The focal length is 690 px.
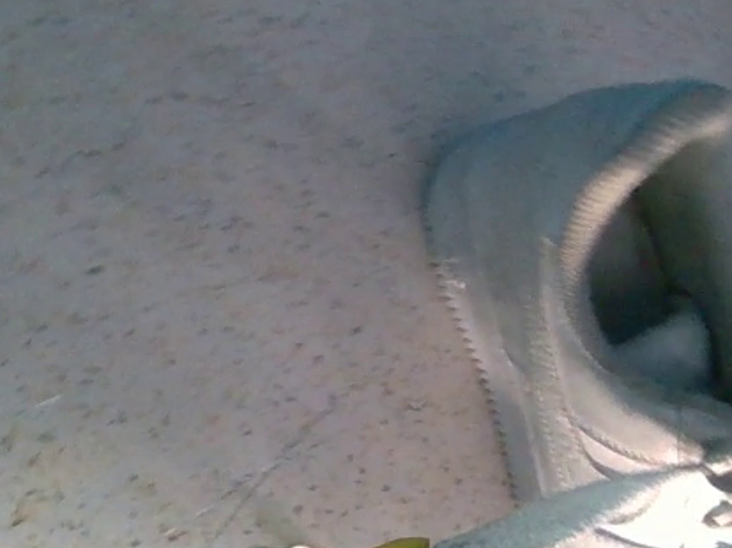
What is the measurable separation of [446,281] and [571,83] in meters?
0.12

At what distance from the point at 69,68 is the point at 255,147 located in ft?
0.20

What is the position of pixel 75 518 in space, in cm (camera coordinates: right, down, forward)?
(-8.6, 7.3, 20.6)

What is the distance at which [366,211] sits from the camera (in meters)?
0.27

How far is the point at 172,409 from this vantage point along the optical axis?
22.3cm

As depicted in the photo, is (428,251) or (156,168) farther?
(428,251)

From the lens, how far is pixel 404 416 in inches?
10.41

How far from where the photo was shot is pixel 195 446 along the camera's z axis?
0.23 m

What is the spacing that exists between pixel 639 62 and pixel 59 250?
0.953 feet

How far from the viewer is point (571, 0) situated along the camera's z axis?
332 mm

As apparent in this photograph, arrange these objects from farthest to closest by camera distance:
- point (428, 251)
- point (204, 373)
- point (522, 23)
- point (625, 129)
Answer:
point (522, 23) → point (428, 251) → point (204, 373) → point (625, 129)

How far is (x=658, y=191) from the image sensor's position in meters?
0.24

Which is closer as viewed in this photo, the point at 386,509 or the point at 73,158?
the point at 73,158

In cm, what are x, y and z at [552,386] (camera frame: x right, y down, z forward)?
(6.3, 3.8, 22.4)

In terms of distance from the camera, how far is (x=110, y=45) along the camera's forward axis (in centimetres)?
22.6

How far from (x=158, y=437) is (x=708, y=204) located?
0.20 metres

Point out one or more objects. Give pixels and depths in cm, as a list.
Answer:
- speckled table (122, 260): 22.1 cm

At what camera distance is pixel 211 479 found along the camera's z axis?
0.23 m
